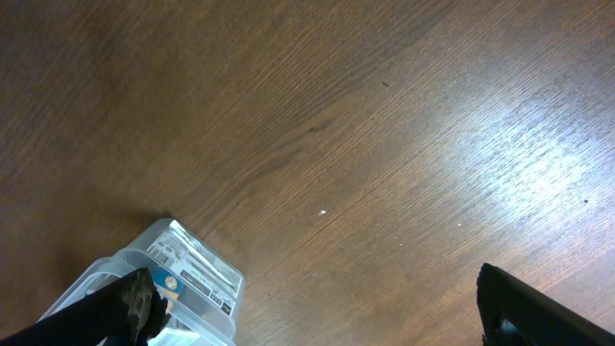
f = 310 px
Robot self-check: advance 300mm in gripper direction; still short of the container seen at (199,282)? True or false? false
Does the end effector need a leftward or rightward shift to align with the container seen at (199,282)? Tell me briefly. Confirmed: left.
